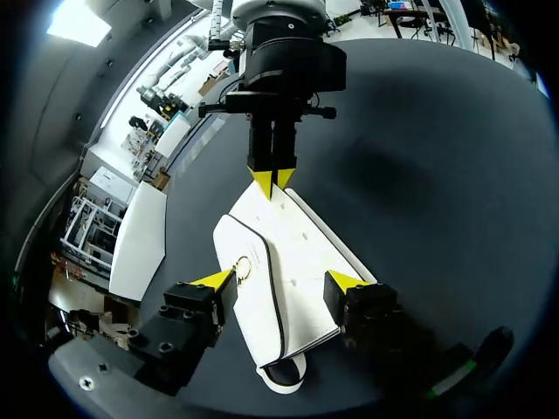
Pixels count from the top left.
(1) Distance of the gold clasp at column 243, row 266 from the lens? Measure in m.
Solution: 0.192 metres.
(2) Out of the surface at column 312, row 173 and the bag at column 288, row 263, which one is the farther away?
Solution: The surface at column 312, row 173.
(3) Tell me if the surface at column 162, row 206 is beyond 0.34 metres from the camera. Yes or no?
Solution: Yes.
